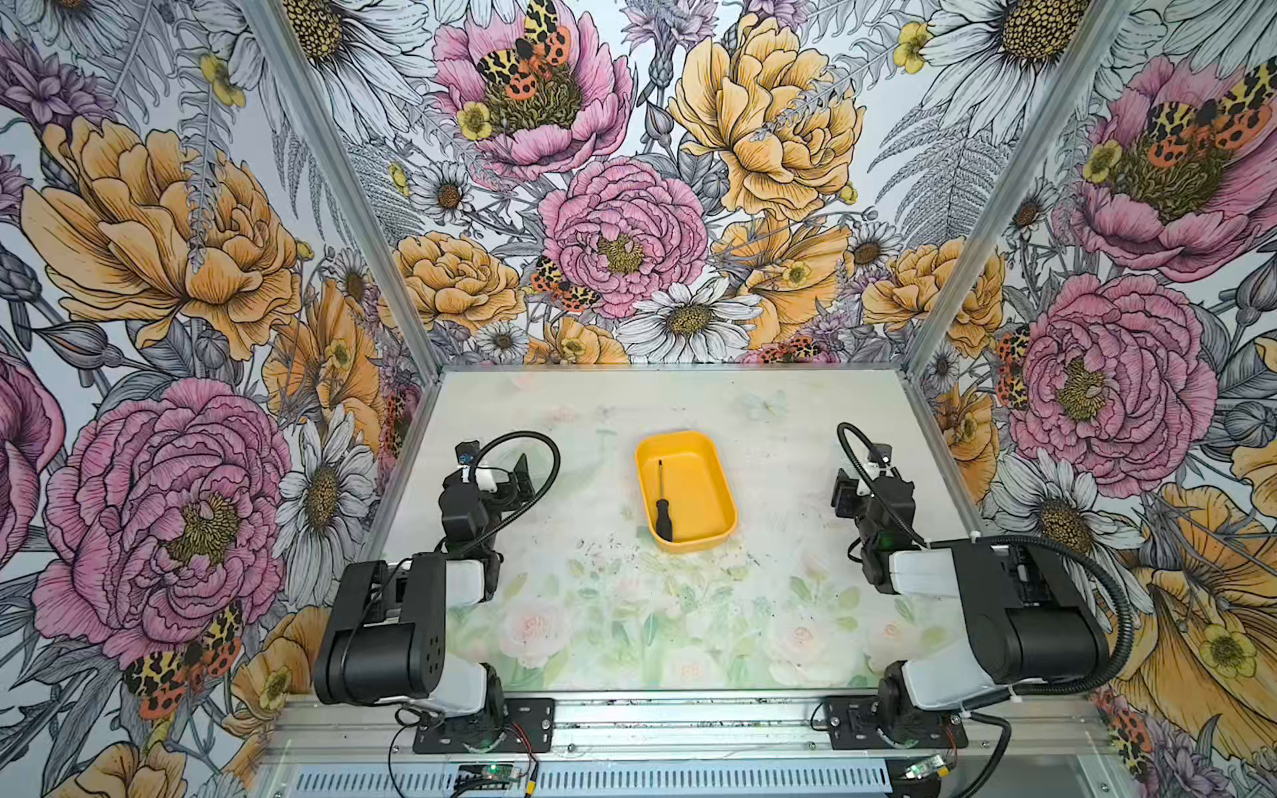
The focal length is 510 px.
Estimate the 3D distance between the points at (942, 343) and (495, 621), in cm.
111.4
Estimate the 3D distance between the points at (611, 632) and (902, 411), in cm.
81.8
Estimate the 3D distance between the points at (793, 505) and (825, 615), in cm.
21.7
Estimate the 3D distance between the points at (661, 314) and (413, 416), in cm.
63.5
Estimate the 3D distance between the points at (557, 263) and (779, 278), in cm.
47.7
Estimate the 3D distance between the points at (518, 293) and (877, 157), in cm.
75.6
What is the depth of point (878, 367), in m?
1.284
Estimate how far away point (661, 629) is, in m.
0.849
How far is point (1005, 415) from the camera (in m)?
0.962
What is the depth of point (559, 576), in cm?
90.6
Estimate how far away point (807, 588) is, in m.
0.892
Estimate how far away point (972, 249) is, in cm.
101.0
